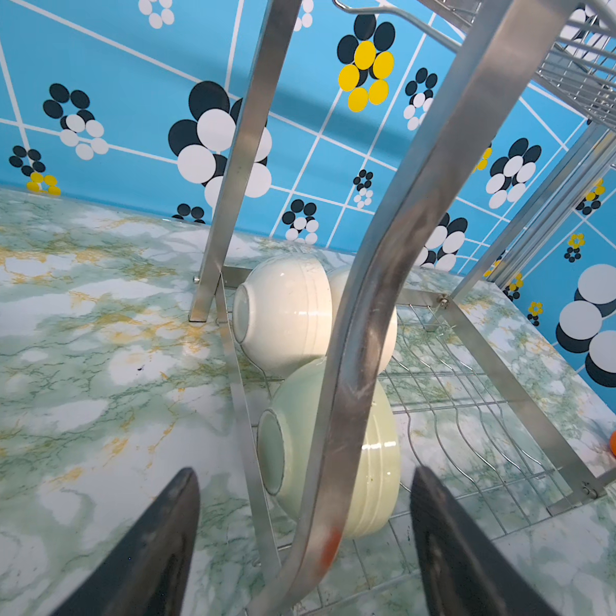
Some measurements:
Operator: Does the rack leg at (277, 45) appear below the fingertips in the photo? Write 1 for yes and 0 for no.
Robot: 0.
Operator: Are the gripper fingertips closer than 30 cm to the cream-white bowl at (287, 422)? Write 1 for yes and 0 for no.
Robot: 1
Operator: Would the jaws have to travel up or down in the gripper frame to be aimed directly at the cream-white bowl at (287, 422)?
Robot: Down.
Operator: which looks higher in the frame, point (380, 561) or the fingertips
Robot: The fingertips.
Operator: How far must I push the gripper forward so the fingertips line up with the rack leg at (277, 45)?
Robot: 0.235 m.
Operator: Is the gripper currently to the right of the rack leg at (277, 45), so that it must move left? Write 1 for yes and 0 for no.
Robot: 1
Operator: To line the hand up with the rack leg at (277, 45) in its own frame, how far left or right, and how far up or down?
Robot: 0.015 m to the left, 0.123 m up.
